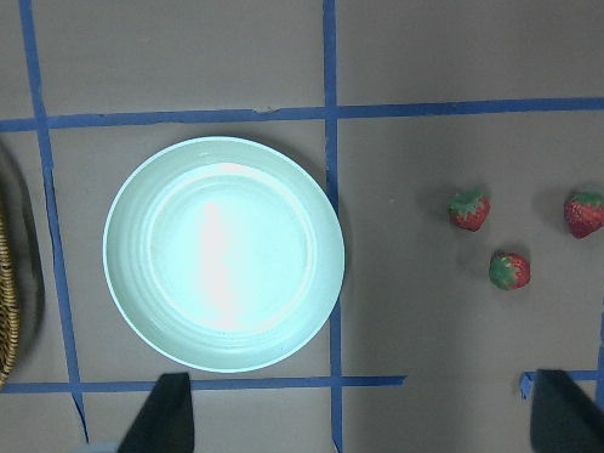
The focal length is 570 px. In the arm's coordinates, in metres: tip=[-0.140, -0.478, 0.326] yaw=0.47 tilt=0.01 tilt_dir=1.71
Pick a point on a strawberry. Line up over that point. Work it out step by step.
Strawberry: pixel (583, 209)
Spot straight below the gripper: (341, 220)
Gap right in the picture ≈ 0.190 m
Gap up in the picture ≈ 0.008 m
Picture right, in the arm's axes = (cos(yaw), sin(yaw)) = (cos(0.47), sin(0.47)) = (0.892, 0.453)
Picture up, in the arm's axes = (-sin(yaw), cos(yaw)) = (-0.453, 0.892)
Move = gap right * picture right + gap up * picture up = 0.190 * (0.892, 0.453) + 0.008 * (-0.453, 0.892) = (0.166, 0.093) m
Target = tip + move = (-0.140, -0.478) + (0.166, 0.093) = (0.026, -0.385) m
Distance to move = sqrt(0.166^2 + 0.093^2) = 0.190 m
Lined up before moving (within 0.02 m)? 0.190 >= 0.02, so no
